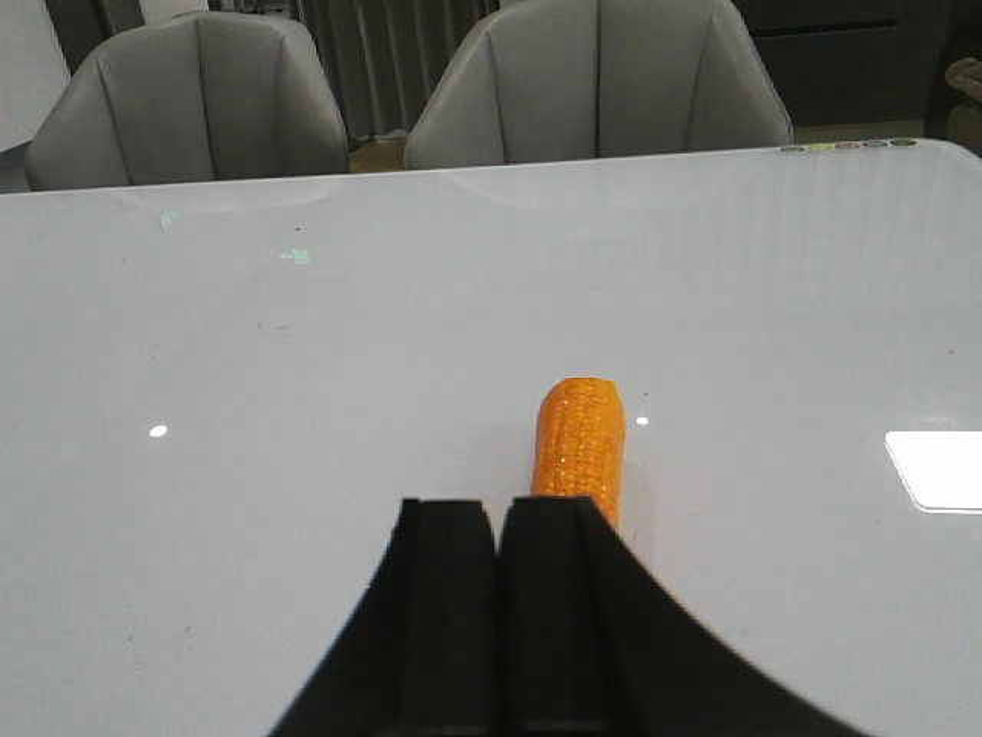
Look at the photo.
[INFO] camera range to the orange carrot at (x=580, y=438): 34.3 cm
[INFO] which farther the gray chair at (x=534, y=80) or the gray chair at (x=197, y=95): the gray chair at (x=197, y=95)
